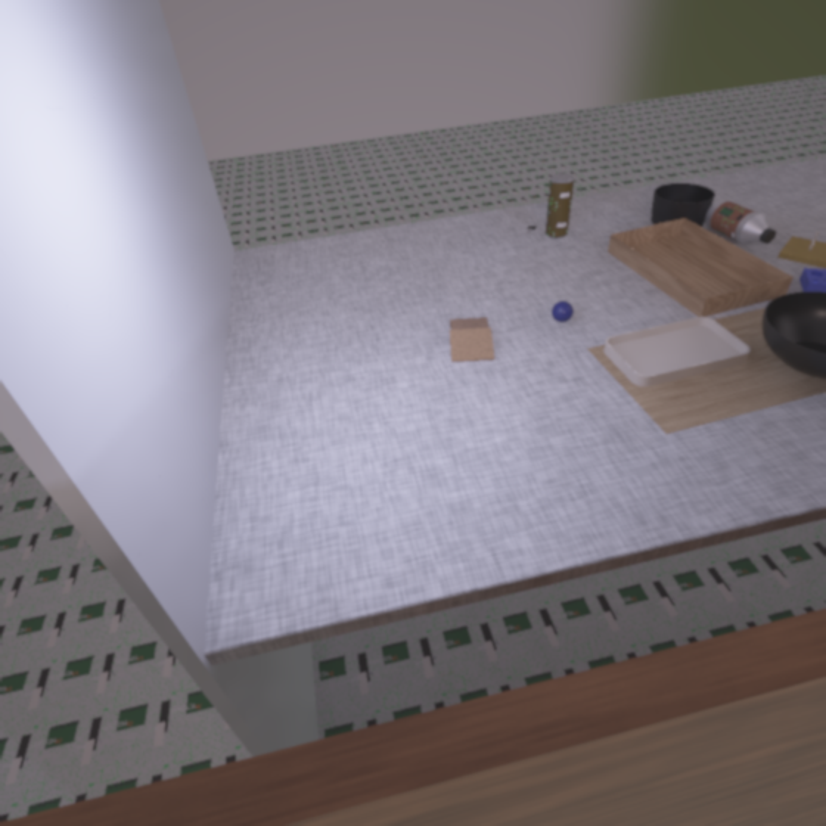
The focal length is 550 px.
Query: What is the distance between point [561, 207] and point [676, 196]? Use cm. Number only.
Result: 32.9
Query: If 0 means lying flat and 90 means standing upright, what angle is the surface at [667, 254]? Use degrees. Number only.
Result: 0
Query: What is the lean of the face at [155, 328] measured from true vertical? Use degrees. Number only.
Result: 0
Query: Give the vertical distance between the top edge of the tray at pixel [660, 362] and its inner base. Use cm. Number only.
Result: 1.7
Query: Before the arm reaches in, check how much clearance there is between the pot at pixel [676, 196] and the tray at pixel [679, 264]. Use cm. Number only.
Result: 1.9
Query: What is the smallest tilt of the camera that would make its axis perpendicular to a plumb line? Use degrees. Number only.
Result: 41
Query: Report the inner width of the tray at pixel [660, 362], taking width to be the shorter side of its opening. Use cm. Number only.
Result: 11.3
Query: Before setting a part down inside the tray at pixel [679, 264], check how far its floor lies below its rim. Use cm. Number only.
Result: 3.9
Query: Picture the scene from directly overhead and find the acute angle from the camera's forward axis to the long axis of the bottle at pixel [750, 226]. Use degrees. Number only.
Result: 18
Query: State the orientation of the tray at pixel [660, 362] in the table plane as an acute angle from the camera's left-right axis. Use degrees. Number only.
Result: 15
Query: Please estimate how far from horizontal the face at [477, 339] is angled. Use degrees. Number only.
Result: 15
